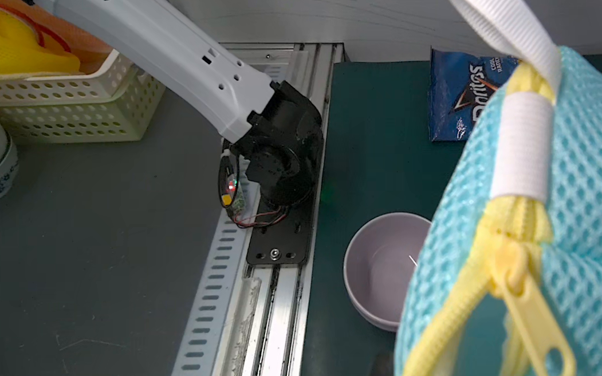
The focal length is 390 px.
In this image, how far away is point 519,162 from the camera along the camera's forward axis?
0.236ft

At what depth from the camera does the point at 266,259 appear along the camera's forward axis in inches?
19.34

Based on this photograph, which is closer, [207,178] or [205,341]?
[205,341]

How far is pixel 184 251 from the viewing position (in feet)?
1.759

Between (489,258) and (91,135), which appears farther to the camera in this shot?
(91,135)

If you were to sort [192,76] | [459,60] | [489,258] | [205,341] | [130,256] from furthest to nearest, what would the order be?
1. [459,60]
2. [130,256]
3. [205,341]
4. [192,76]
5. [489,258]

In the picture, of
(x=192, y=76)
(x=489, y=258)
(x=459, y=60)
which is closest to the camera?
(x=489, y=258)

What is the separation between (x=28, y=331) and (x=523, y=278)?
22.19 inches

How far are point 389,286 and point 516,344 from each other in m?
0.384

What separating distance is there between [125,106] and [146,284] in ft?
0.783

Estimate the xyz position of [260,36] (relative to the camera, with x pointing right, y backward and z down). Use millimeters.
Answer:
(-67, -738, -264)

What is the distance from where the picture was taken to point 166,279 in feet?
1.701

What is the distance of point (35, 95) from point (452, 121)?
1.840 feet

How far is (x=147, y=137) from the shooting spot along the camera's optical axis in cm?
66.3

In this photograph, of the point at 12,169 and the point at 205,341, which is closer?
the point at 205,341

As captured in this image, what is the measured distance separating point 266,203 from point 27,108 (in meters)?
0.345

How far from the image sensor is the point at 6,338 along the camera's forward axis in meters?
0.514

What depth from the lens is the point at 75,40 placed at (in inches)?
22.48

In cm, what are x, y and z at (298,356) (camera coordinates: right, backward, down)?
(0.3, -43.4, 16.5)

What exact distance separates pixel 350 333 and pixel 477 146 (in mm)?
387

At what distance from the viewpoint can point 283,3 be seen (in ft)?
2.219

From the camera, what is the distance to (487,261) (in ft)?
0.229

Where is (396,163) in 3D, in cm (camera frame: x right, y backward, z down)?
(14.4, -55.6, -3.4)
